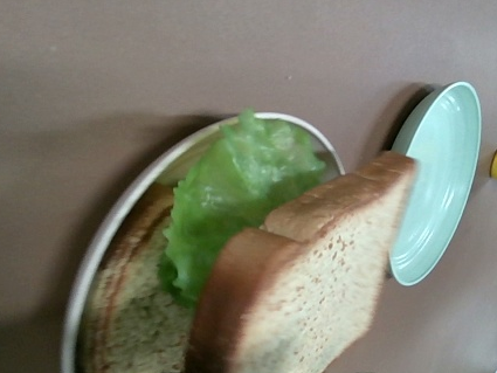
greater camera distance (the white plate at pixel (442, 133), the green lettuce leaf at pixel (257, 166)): the white plate
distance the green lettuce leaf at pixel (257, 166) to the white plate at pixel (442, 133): 31.7 centimetres
